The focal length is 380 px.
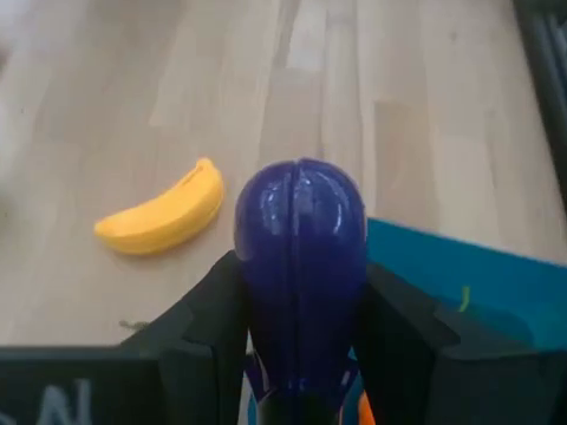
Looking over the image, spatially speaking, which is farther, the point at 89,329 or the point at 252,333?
the point at 89,329

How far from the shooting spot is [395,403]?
0.073 m

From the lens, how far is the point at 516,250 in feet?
0.972

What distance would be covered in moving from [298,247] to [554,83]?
368 millimetres

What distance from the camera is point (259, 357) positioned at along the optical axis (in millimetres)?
94

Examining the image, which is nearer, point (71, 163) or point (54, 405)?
point (54, 405)

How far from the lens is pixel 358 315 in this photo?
88 mm

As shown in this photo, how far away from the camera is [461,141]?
333 mm

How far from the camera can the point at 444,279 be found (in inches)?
9.91

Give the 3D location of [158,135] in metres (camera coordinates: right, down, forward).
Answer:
(-0.102, -0.063, 0.305)

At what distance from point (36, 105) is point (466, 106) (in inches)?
14.66

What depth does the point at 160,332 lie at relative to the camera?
2.40 inches

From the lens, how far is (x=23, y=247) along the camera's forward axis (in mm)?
256

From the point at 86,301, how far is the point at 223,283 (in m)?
0.211

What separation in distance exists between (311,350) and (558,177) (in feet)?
1.057

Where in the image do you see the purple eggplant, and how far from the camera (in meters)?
(300,255), 0.084 meters

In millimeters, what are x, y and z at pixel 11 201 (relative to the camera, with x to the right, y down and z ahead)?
(-204, -8, 269)

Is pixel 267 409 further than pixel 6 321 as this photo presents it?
No
